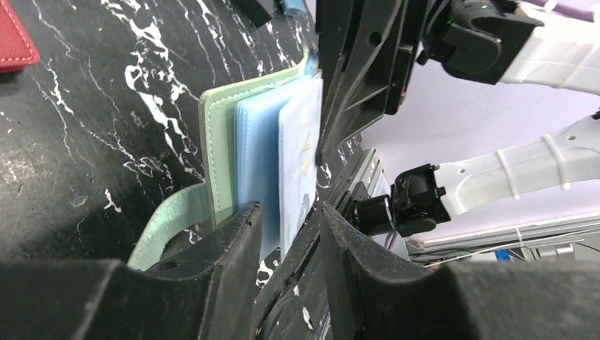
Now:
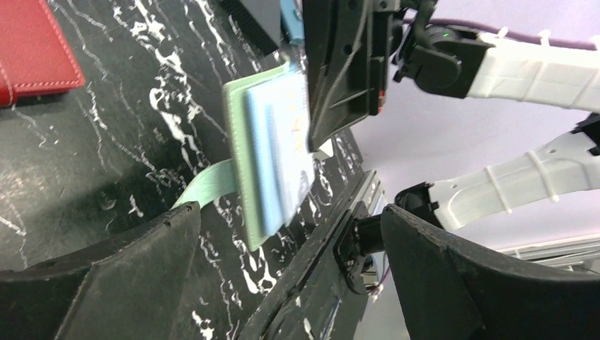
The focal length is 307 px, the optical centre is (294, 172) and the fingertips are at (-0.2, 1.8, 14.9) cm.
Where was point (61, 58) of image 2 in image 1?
[7, 29]
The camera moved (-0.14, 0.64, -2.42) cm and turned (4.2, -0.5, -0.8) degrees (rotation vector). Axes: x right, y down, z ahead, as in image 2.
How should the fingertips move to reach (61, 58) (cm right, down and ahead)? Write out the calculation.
In image 1: (7, 29)
Lens distortion: small
Without the rotation = (7, 29) rotated by (-4.2, 0.5, 0.8) degrees = (22, 53)
Disparity in x = 22 - 61 = -39 px
Pixels from centre = 22 - 294 = -272 px
Depth = (focal length × move right - pixels from centre × move ahead) / disparity = (307 × (-0.14) - (-272) × (-2.42)) / (-39) = (-42.98 - 658.24) / (-39) = -701.22 / (-39) = 18.0 cm
Right of the camera ≈ -13.9 cm
Down from the camera ≈ -6.8 cm
From the fingertips = (right, down, depth) - fingertips = (-13.9, -6.8, 18.0) - (-0.2, 1.8, 14.9) = (-13.7, -8.6, 3.1) cm
Between the fingers? no
